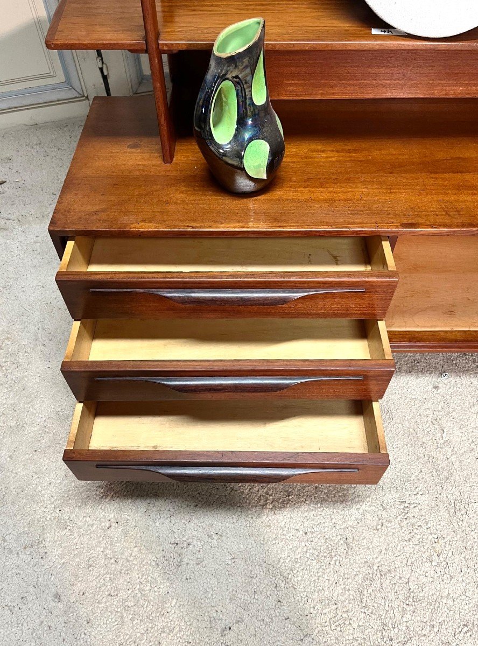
nearest to cam (pixel (142, 128)|the black glazed vase):
The black glazed vase.
depth excess of pixel (292, 541) over pixel (255, 55):
23 centimeters.
the carved wooden drawer handle at (231, 295) depth from viewpoint:
113 centimeters.
estimated depth of the open drawer at (226, 277):
111 centimeters.
